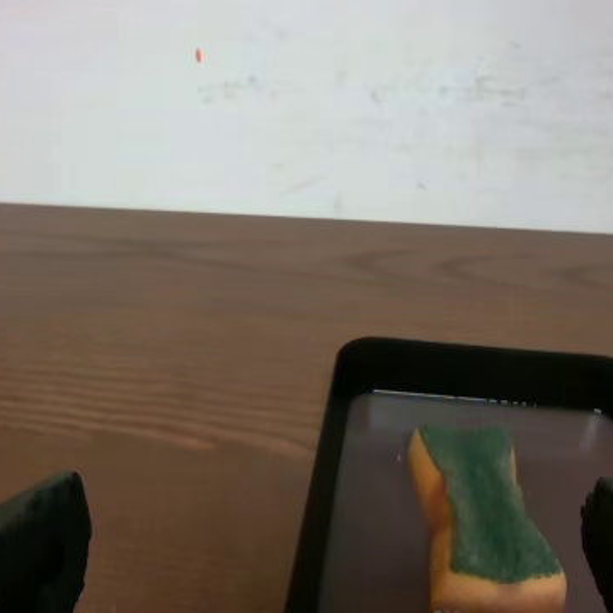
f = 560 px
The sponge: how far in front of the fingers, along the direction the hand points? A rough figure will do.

89 mm more.

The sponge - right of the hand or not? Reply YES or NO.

YES.

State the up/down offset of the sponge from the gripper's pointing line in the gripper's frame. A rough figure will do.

Roughly 128 mm down.

